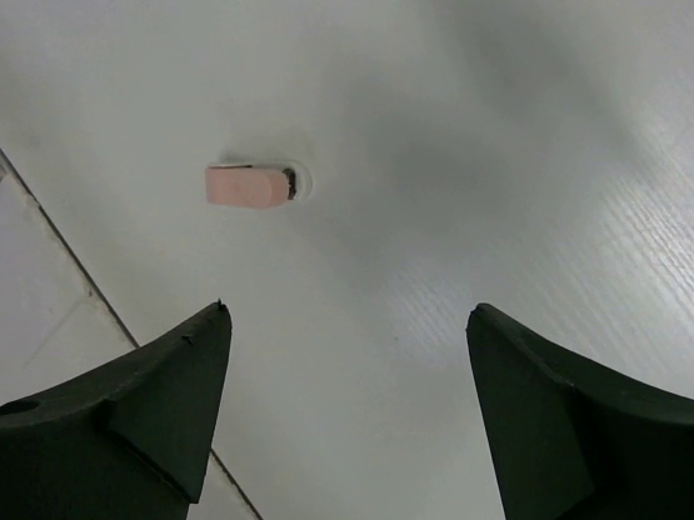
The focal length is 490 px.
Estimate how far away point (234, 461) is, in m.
0.390
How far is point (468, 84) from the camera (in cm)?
26.1
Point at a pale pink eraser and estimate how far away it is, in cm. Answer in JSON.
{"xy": [236, 186], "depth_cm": 29.0}
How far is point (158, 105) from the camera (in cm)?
34.2
